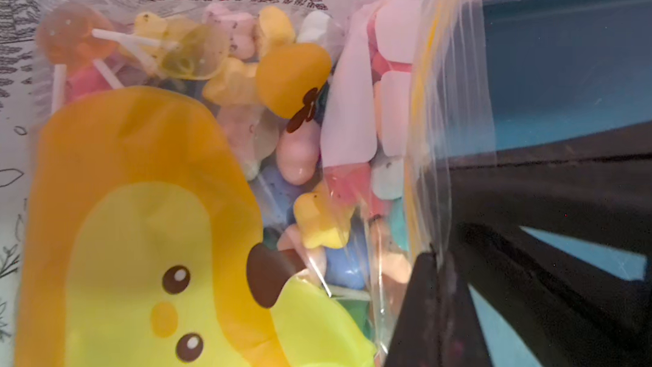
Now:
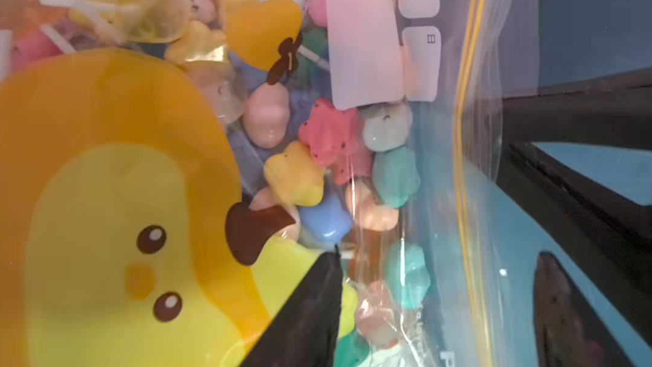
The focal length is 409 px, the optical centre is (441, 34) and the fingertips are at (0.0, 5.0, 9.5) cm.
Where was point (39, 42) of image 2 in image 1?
[89, 76]
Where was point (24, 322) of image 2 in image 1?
[63, 346]
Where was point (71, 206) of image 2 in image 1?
[108, 242]
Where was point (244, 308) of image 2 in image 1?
[262, 353]
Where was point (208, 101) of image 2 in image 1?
[233, 143]
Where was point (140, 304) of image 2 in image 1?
[165, 342]
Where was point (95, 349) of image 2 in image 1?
out of view
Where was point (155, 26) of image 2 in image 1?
[194, 63]
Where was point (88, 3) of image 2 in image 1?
[135, 38]
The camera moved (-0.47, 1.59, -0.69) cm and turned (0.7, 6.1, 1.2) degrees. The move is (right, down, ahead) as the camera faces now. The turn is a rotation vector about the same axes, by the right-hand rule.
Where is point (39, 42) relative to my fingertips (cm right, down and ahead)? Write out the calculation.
Same point in image 1: (89, 76)
Lens distortion: small
Corrected for the turn = (89, 76) rotated by (-0.7, -6.1, -1.2) degrees = (6, 95)
Shift in y = 95 - 42 = 53 px
Pixels from centre = 95 - 34 = 61 px
Depth = (focal length · move down - pixels from centre · move ahead) / shift = (409 · 1.59 - 61 · (-0.69)) / 53 = (650.31 - (-42.09)) / 53 = 692.4 / 53 = 13.1 cm
Right of the camera = (x - centre x) · depth / focal length = (39 - 441) · 13.1 / 409 = -12.9 cm
Down from the camera = (y - centre y) · depth / focal length = (42 - 34) · 13.1 / 409 = 0.3 cm
From the fingertips = (right, down, depth) - fingertips = (-12.9, 0.3, 13.1) - (0.0, 5.0, 9.5) = (-12.9, -4.7, 3.6) cm
Between the fingers? no
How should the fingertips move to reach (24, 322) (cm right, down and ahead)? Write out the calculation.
Same point in image 1: (63, 346)
Lens distortion: small
Corrected for the turn = (63, 346) rotated by (-0.7, -6.1, -1.2) degrees = (-24, 400)
Shift in y = 400 - 322 = 78 px
Pixels from centre = 400 - 34 = 366 px
Depth = (focal length · move down - pixels from centre · move ahead) / shift = (409 · 1.59 - 366 · (-0.69)) / 78 = (650.31 - (-252.54)) / 78 = 902.85 / 78 = 11.6 cm
Right of the camera ≈ -11.9 cm
Down from the camera ≈ 7.7 cm
From the fingertips = (right, down, depth) - fingertips = (-11.9, 7.7, 11.6) - (0.0, 5.0, 9.5) = (-11.9, 2.7, 2.1) cm
Between the fingers? no
